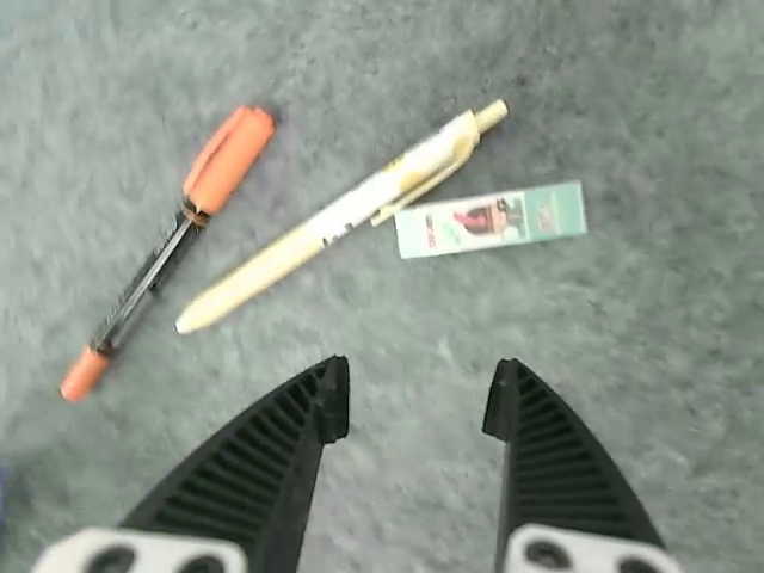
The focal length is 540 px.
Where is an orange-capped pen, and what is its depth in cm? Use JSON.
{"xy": [162, 275], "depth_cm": 20.9}
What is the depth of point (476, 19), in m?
0.184
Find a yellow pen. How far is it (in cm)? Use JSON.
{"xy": [333, 220], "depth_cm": 19.0}
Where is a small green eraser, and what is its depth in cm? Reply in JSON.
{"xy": [490, 217], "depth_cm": 17.3}
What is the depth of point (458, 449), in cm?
19.6
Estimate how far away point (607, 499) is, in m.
0.086
